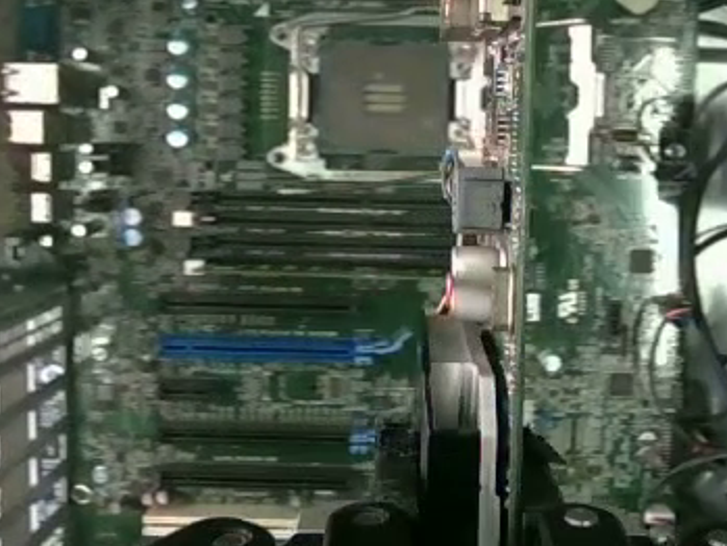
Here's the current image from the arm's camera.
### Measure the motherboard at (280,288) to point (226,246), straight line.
~0.031 metres

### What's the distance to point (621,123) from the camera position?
~0.362 metres

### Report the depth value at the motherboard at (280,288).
~0.384 metres

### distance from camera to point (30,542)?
~0.366 metres

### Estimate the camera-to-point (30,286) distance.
~0.374 metres

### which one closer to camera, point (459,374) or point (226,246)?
point (459,374)

